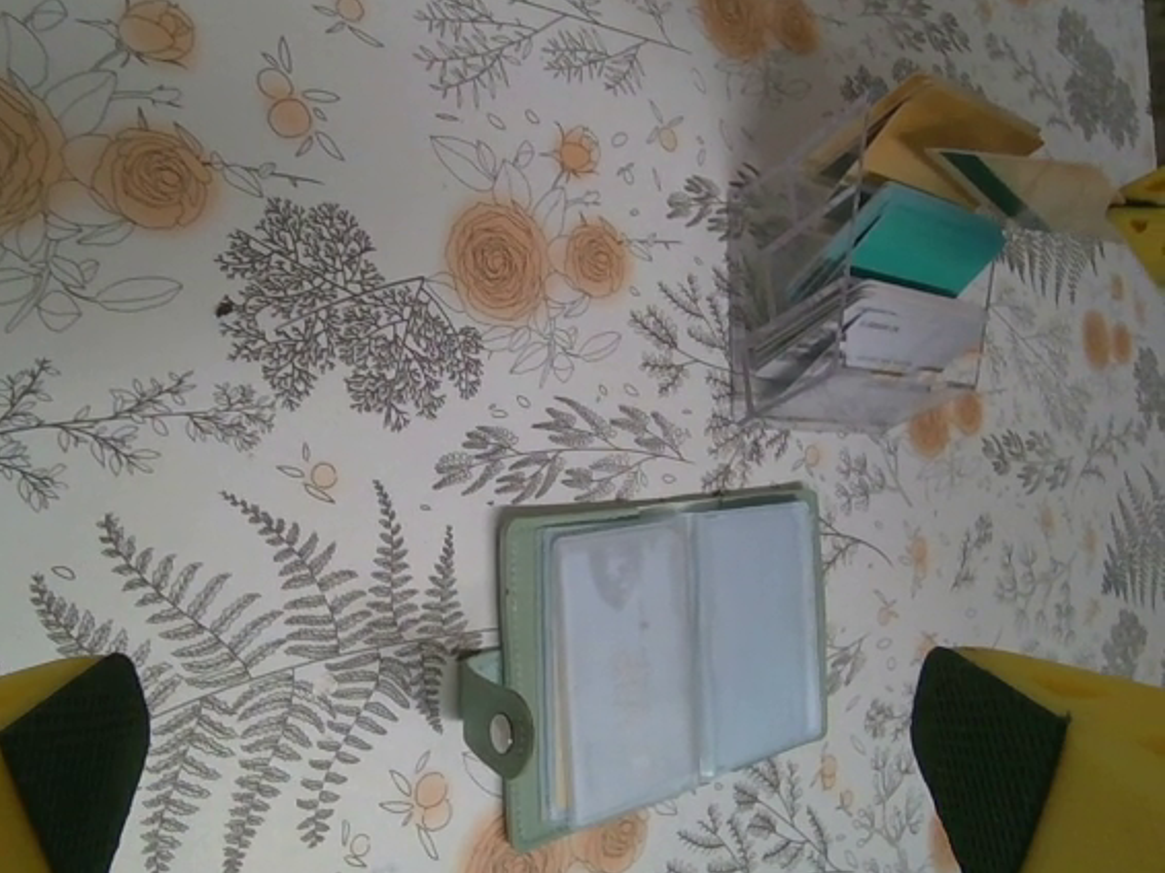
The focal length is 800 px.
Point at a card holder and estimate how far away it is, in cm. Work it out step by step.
Pixel: (659, 664)
Edges: (630, 505), (655, 801)
Size in pixels = √((655 − 630)² + (801 − 505)²) = 297 px
True size ≈ 10.1 cm
Depth = focal length × true size ÷ size in pixels = 800 × 10.1 ÷ 297 = 27.2 cm
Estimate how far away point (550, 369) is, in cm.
27.3
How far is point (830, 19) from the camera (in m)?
0.380
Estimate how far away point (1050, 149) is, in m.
0.505
